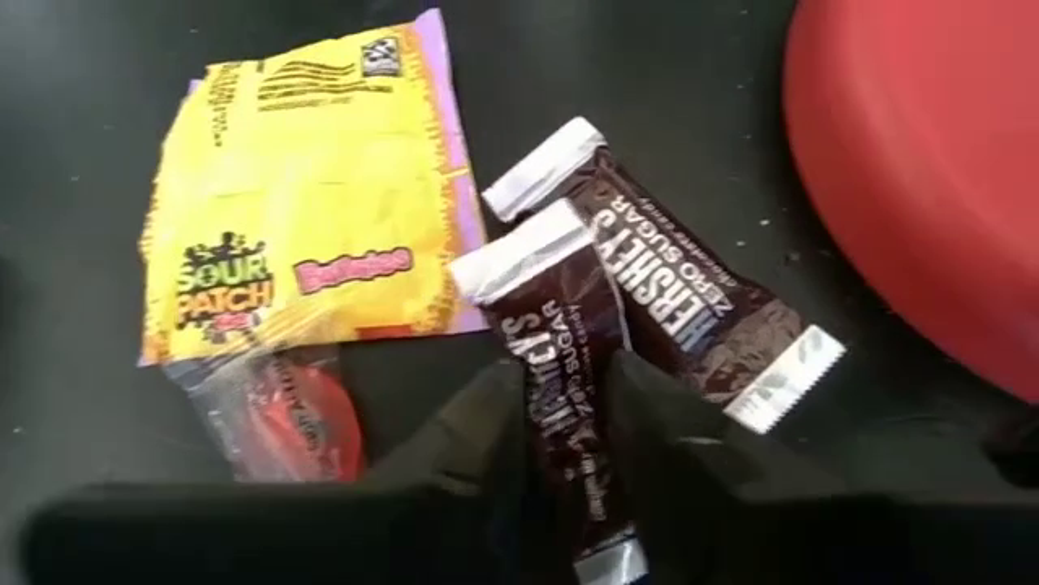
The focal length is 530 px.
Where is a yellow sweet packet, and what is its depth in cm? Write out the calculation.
Position in the image: (301, 205)
Opposite edges: (150, 203), (469, 168)
Apparent size = √((469 - 150)² + (203 - 168)²) = 321 px
True size ≈ 7.5 cm
Distance from the camera = focal length × true size / apparent size = 530 × 7.5 / 321 = 12.4 cm
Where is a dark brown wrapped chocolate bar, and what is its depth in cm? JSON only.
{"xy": [552, 351], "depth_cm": 10.1}
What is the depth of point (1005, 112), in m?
0.093
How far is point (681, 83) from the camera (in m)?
0.128
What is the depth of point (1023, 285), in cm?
8.7
